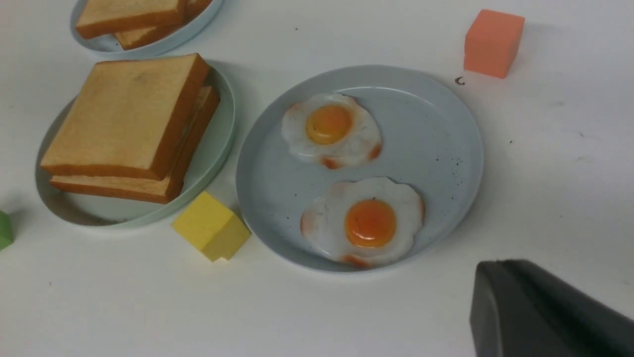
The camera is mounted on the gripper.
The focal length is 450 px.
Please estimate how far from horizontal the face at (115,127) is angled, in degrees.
about 5 deg

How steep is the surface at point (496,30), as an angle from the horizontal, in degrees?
about 1 deg

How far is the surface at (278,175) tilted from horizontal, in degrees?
about 2 deg

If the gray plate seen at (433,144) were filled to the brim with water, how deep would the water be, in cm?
about 1.6 centimeters

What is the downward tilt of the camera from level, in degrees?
about 56 deg

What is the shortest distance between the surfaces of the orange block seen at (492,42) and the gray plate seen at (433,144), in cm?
about 3.4 centimeters

